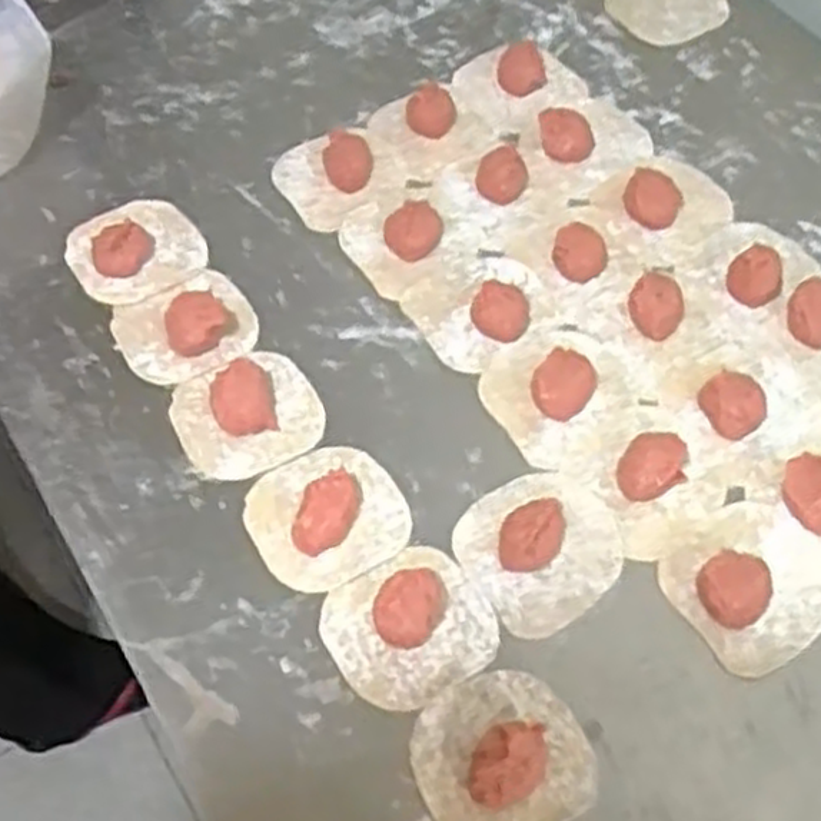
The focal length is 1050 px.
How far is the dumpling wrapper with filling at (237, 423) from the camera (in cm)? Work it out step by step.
Edge pixels: (182, 448), (313, 386)
Real size ≈ 8.1 cm
Size in pixels = √((313 − 182)² + (448 − 386)²) = 145 px
Distance from the camera = focal length × real size ÷ size in pixels = 1050 × 8.1 ÷ 145 = 58.7 cm
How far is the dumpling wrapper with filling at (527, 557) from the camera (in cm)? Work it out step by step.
Edge pixels: (497, 487), (586, 612)
Real size ≈ 7.7 cm
Size in pixels = √((586 − 497)² + (612 − 487)²) = 153 px
Distance from the camera = focal length × real size ÷ size in pixels = 1050 × 7.7 ÷ 153 = 52.8 cm
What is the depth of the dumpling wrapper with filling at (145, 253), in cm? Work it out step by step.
Edge pixels: (76, 279), (197, 226)
Real size ≈ 8.1 cm
Size in pixels = √((197 − 76)² + (279 − 226)²) = 132 px
Distance from the camera = focal length × real size ÷ size in pixels = 1050 × 8.1 ÷ 132 = 64.4 cm
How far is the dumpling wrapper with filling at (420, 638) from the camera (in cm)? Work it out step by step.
Edge pixels: (339, 671), (479, 589)
Real size ≈ 7.8 cm
Size in pixels = √((479 − 339)² + (671 − 589)²) = 162 px
Distance from the camera = focal length × real size ÷ size in pixels = 1050 × 7.8 ÷ 162 = 50.6 cm
